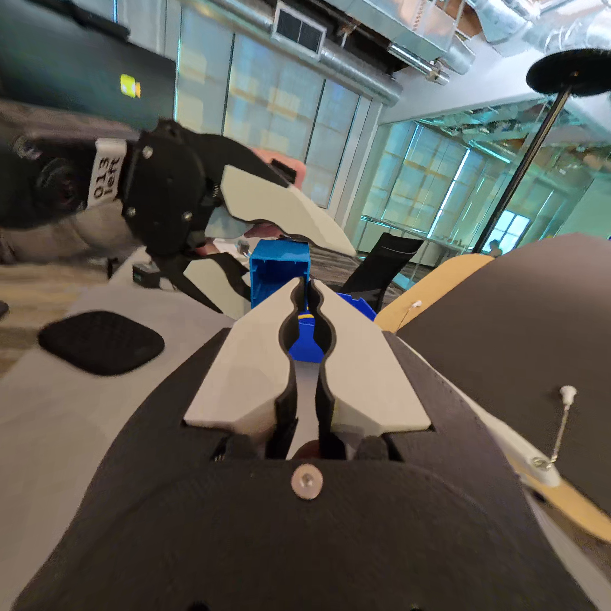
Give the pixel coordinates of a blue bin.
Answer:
(357, 305)

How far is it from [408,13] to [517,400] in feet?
12.79

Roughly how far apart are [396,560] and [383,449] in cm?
2.0

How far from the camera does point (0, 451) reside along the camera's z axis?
11.03 inches

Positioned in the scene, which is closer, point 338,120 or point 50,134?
point 50,134

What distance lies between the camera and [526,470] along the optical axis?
9.55 inches

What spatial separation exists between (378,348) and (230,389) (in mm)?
49

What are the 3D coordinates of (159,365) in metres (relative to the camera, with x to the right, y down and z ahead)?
(-0.257, 0.106, 0.453)

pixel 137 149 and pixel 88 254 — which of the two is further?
pixel 88 254

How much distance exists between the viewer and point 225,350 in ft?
0.28

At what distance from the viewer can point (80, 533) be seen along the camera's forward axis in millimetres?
46

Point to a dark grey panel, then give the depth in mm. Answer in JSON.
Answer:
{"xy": [512, 330], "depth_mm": 335}

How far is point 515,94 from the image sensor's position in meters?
2.57

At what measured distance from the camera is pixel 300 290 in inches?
4.81

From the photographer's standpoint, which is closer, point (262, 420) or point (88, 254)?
point (262, 420)

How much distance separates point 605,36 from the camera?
1.90 metres

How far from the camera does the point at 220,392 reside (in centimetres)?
7.1

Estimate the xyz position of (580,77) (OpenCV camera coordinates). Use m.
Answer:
(1.332, -1.106, 1.243)

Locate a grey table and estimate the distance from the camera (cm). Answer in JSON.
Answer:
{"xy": [49, 413], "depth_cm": 32.9}

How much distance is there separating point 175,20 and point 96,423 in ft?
17.82
